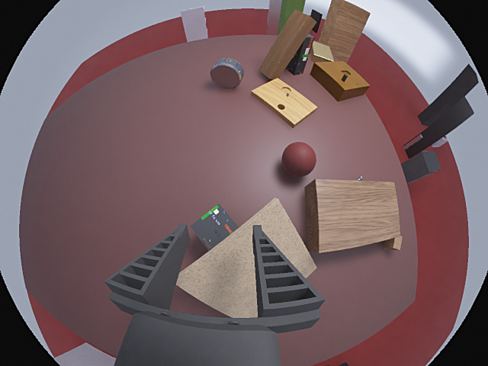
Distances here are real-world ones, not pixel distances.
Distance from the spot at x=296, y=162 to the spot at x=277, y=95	21.3 cm
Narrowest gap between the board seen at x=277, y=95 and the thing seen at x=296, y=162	6.6 cm
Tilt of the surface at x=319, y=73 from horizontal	89°
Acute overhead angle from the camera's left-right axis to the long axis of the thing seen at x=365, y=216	1°
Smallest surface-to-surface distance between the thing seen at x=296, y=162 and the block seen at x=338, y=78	25.2 cm
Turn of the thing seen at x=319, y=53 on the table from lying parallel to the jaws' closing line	75°
